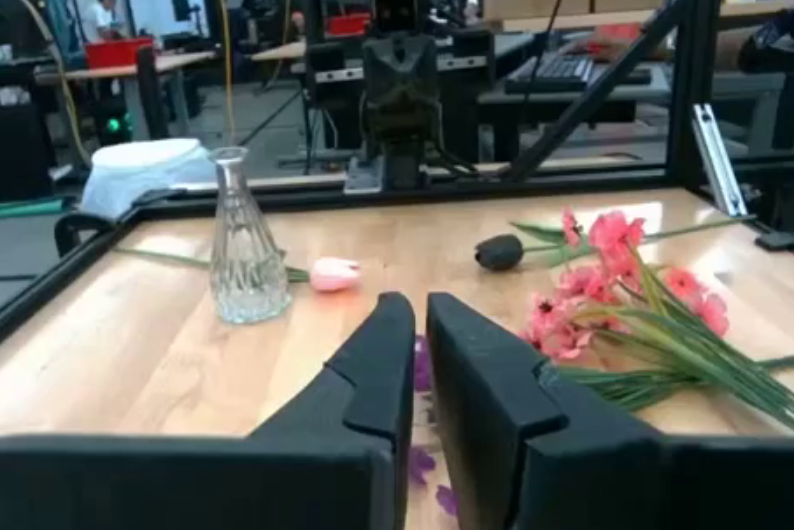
Query: What's the along-axis gap between the gripper tips and the pink bud @ x=335, y=274? In cm, please.
Result: 38.1
Query: Would lining up on the pink bud @ x=335, y=274 mean heading right? Reply YES or NO.
Result: NO
Query: Ignoring left-right and up-down, how far ahead of the fingers along the gripper's pointing direction is the pink spray @ x=609, y=288? In cm, please.
Result: 28.8
Query: Sideways move to line up with the pink spray @ x=609, y=288, please. In cm, please. Positive means right.
Result: +17.0
